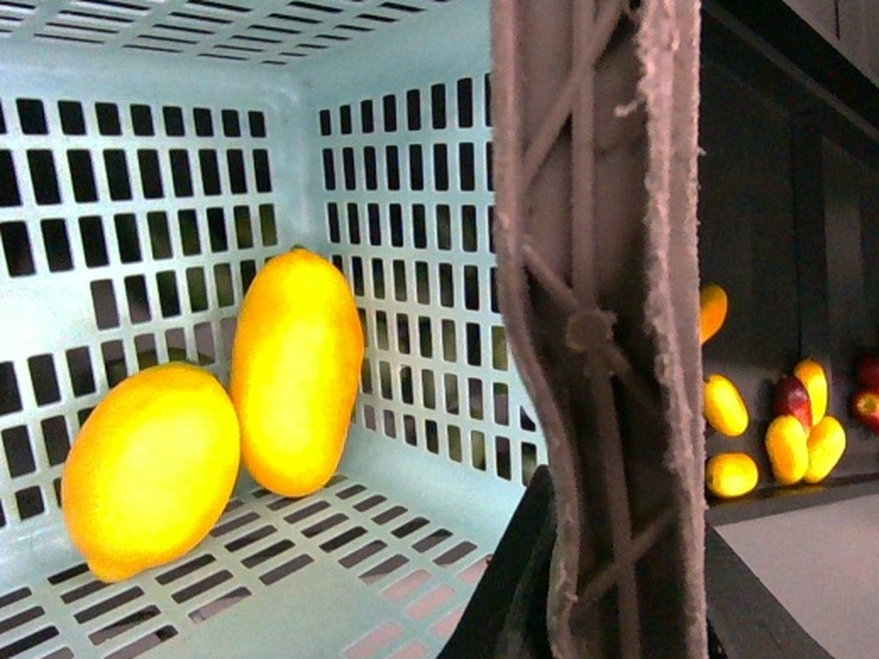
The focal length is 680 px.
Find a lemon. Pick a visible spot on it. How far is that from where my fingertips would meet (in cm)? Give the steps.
Where the fingertips would meet: pixel (590, 485), depth ≈ 10.2 cm
Lemon: pixel (149, 473), depth ≈ 25.5 cm
Forward = object depth - fingertip depth = 25.5 - 10.2 = 15.3 cm
Right of the fingertips ≈ -15.4 cm
Down from the fingertips ≈ 2.8 cm
Total distance = √(forward² + right² + down²) = √(15.3² + (-15.4)² + 2.8²) = 21.9 cm
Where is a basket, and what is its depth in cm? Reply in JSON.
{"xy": [217, 97], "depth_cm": 30.3}
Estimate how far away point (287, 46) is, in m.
0.279
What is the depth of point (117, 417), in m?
0.253
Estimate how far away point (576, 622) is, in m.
0.069
